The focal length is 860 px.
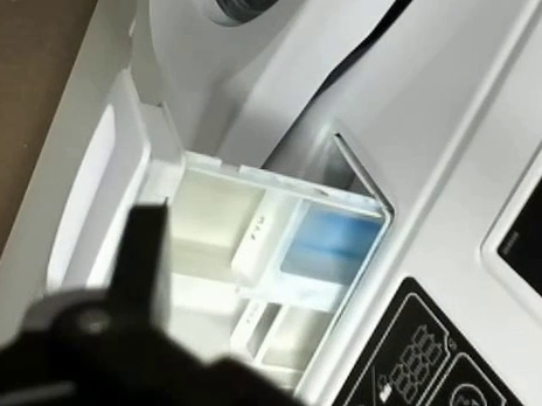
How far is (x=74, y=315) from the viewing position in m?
0.116

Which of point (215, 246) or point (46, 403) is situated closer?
point (46, 403)

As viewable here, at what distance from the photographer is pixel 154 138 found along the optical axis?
0.380 meters

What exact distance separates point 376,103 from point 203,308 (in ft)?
0.481

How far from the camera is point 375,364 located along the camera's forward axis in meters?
0.409

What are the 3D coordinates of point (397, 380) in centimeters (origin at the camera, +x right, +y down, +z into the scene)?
(5.6, 7.9, 39.2)

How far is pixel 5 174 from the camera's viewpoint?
1326mm

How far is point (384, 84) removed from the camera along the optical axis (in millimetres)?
443

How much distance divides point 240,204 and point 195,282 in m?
0.060

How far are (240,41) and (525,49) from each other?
21.7 centimetres

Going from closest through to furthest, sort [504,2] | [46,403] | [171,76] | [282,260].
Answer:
1. [46,403]
2. [504,2]
3. [282,260]
4. [171,76]

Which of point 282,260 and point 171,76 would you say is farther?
point 171,76

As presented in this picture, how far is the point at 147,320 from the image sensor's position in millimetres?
123

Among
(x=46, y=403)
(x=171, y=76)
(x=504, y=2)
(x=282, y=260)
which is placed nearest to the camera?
(x=46, y=403)

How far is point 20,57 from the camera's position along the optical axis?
1232 mm

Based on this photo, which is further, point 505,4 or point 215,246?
point 215,246

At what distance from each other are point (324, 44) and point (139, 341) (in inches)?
14.15

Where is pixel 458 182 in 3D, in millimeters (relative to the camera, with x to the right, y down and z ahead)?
(80, -9, 373)

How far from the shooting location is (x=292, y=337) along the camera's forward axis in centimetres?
47.4

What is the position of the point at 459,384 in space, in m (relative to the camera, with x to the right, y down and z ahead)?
(0.076, 0.073, 0.357)

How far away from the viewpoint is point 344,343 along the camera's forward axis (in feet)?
1.434

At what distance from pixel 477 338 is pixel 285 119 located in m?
0.192

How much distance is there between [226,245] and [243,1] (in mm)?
253
